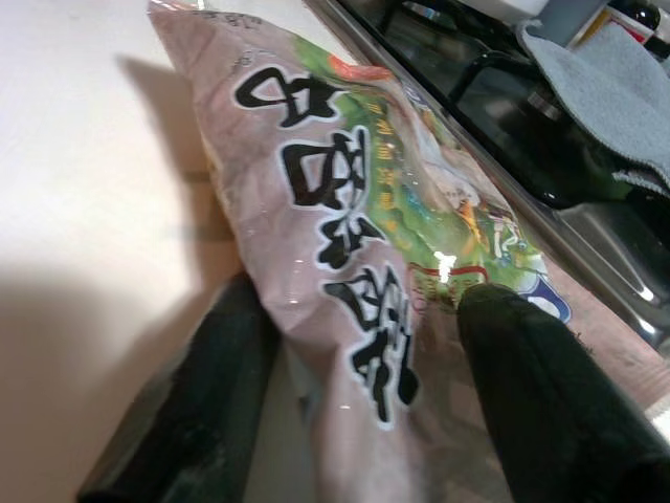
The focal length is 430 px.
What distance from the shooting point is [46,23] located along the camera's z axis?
0.157 metres

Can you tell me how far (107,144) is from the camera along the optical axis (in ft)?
0.421

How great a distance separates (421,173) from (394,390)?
72 millimetres

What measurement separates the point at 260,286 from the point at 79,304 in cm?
4.6

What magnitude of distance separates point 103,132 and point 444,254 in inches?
4.36

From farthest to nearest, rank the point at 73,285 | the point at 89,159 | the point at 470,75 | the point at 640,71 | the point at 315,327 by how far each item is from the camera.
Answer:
the point at 640,71 → the point at 470,75 → the point at 89,159 → the point at 73,285 → the point at 315,327

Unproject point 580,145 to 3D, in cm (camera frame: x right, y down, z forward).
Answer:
(15.1, -6.8, 26.3)

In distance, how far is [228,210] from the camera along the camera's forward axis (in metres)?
0.091

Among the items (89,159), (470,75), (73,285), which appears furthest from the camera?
(470,75)

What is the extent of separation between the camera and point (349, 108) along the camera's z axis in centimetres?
11.0

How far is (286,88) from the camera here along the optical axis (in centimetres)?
10.2

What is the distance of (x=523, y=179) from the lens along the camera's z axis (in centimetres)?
19.6

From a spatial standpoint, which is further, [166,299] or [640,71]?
[640,71]

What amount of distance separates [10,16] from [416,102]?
0.491ft

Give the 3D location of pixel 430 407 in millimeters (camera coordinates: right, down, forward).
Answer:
(19, 32, 87)

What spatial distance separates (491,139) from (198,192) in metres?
0.149

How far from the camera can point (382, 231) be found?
0.330ft

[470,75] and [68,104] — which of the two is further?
[470,75]

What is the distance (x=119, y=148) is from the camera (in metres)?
0.129

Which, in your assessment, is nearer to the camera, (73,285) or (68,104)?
(73,285)

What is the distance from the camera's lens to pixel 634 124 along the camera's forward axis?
24.2cm

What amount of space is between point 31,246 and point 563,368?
0.114m

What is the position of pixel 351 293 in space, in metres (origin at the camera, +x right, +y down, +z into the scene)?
(0.002, 0.008, 0.079)
